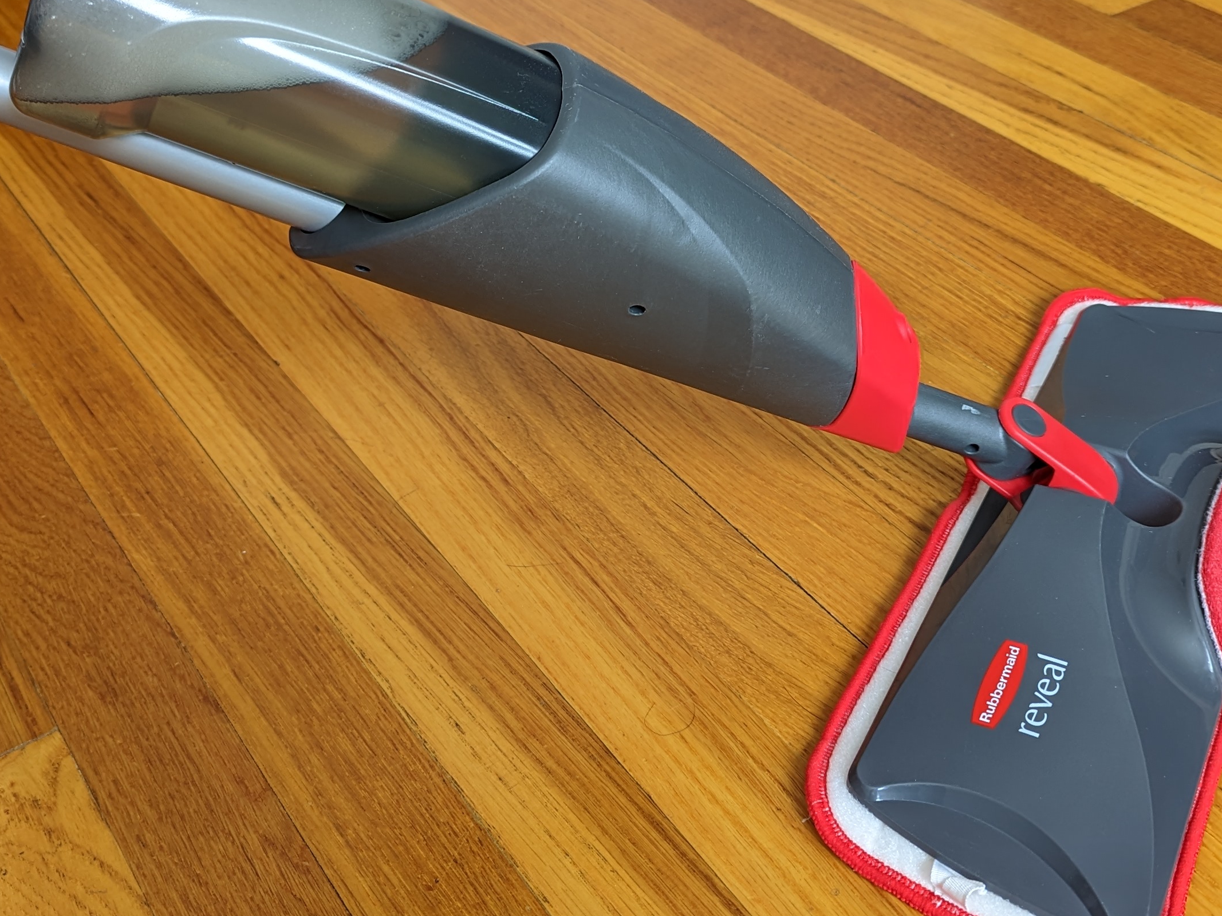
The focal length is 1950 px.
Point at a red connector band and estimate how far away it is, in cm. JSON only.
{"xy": [879, 372], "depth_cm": 75.2}
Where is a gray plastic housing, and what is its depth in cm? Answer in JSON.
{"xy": [1094, 619], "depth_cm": 74.2}
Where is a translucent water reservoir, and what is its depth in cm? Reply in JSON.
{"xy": [268, 58], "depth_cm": 62.1}
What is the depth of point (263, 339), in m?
0.989
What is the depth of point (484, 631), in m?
0.825
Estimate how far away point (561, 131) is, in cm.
64.8
